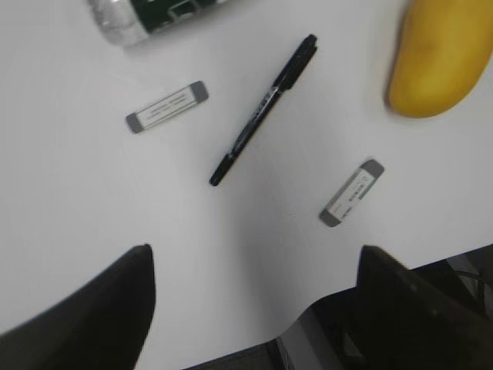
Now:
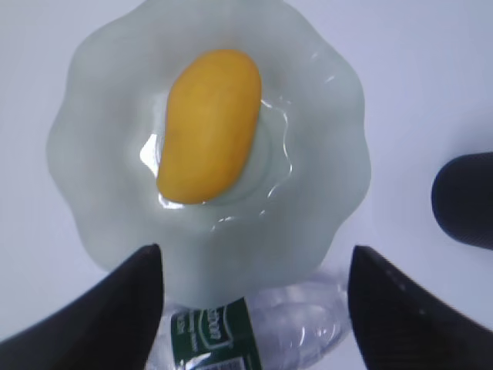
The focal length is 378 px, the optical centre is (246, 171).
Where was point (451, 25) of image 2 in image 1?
out of view
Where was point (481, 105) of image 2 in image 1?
out of view
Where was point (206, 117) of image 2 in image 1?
out of view
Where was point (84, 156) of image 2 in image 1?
out of view
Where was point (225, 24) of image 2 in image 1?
out of view
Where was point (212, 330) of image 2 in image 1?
out of view
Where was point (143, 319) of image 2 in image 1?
on the gripper
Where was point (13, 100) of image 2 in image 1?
out of view
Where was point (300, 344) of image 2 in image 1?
out of view
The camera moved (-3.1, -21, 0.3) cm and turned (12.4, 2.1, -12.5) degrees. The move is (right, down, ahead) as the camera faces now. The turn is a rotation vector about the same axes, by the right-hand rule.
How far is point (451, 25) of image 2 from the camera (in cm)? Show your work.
Match in image 1: out of view, so can't triangulate
Depth ≈ 32.5 cm
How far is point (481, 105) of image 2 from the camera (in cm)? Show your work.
Match in image 1: out of view, so can't triangulate
Depth ≈ 32.6 cm
